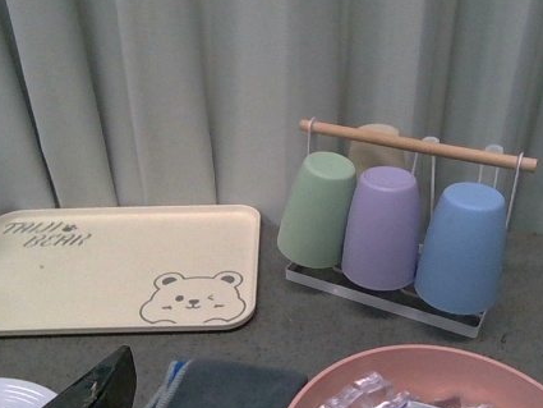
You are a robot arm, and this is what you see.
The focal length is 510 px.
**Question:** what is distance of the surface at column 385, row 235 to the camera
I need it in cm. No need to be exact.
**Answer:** ~48cm.

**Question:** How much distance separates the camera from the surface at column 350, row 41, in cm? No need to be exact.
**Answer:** ~65cm.

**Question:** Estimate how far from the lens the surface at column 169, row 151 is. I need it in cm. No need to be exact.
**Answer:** ~71cm.

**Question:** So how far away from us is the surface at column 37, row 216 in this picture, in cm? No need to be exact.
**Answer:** ~77cm.

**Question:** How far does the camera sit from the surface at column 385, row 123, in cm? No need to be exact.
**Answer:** ~66cm.

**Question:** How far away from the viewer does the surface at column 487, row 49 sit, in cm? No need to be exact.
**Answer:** ~63cm.

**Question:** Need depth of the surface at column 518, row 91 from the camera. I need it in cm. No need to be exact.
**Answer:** ~62cm.

